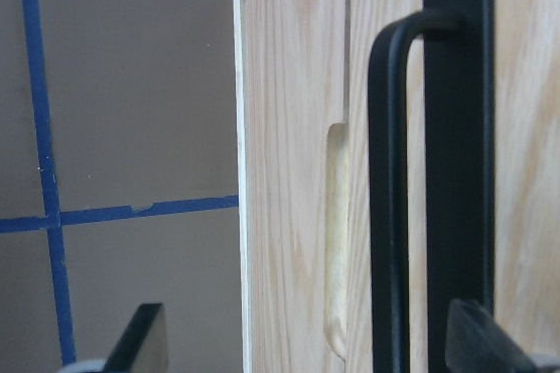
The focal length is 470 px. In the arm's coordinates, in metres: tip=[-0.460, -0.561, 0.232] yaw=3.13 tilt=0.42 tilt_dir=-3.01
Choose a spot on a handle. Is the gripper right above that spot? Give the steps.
Handle: pixel (455, 20)
Going straight down, the gripper lands at: (176, 214)
Offset right in the image ≈ 0.047 m
Offset up in the image ≈ 0.097 m
Image right, in the arm's axes = (cos(yaw), sin(yaw)) = (cos(3.13), sin(3.13)) = (-1.000, 0.012)
Image up, in the arm's axes = (-sin(yaw), cos(yaw)) = (-0.012, -1.000)
Move = offset right × image right + offset up × image up = 0.047 × (-1.000, 0.012) + 0.097 × (-0.012, -1.000) = (-0.048, -0.096) m
New position = tip + move = (-0.460, -0.561) + (-0.048, -0.096) = (-0.508, -0.657) m
Length of the move = √((-0.048)² + (-0.096)²) = 0.107 m
Lined up (within 0.02 m)? 0.107 ≥ 0.02, so no
